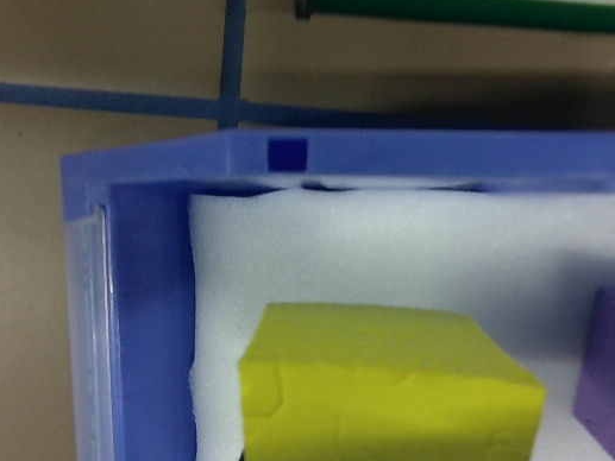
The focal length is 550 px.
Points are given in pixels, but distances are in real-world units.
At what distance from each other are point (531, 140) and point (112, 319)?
0.534ft

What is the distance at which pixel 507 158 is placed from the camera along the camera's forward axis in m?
0.136

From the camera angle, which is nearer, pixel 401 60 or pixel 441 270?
pixel 441 270

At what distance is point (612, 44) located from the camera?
0.259m

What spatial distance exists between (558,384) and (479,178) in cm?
15.3

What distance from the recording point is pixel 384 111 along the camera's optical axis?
0.272m

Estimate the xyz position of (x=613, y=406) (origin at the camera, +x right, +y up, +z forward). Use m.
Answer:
(0.121, -0.070, 0.211)

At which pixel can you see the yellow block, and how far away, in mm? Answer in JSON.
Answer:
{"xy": [386, 415], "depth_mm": 105}

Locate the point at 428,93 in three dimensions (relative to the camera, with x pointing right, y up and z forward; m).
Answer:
(0.059, 0.067, 0.270)

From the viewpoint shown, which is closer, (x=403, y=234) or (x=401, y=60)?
(x=403, y=234)

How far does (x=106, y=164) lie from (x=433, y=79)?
15.8 cm

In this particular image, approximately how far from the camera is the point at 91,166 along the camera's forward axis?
0.209 metres

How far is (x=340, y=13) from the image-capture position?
0.697ft

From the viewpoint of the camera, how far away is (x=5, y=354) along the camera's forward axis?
0.976 ft

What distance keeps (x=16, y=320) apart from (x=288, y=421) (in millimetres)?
241

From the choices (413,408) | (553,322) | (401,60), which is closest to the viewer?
(413,408)

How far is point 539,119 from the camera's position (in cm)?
26.6

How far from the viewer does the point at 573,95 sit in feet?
0.866
